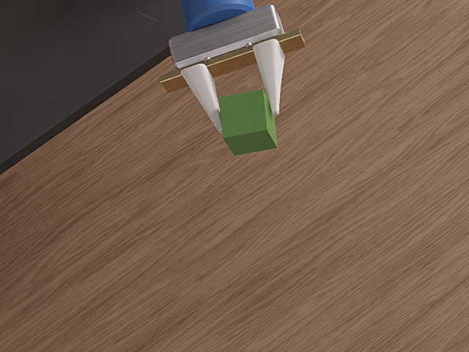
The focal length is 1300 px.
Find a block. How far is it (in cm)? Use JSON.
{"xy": [248, 122], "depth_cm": 97.1}
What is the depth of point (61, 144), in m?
2.134
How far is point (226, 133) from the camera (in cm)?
97.3
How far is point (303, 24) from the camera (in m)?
2.193
